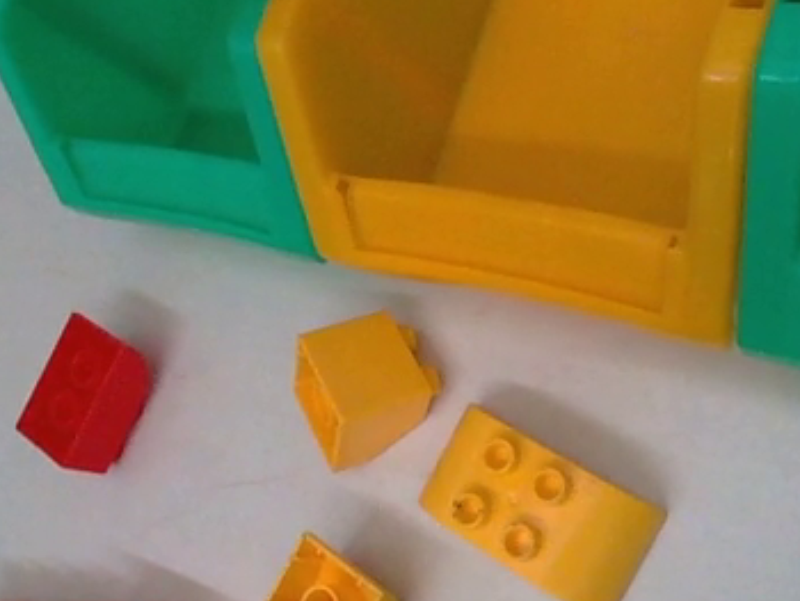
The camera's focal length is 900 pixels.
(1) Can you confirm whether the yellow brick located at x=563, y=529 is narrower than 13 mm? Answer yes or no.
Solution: No
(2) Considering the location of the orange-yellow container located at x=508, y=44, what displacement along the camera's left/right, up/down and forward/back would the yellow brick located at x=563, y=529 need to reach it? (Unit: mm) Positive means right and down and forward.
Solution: (-10, -142, 53)
